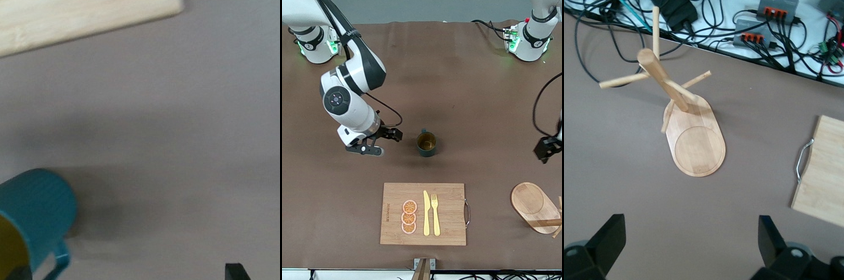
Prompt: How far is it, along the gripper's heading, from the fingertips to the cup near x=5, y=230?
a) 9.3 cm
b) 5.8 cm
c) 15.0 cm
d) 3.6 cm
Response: c) 15.0 cm

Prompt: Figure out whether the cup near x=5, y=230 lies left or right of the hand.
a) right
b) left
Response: b) left

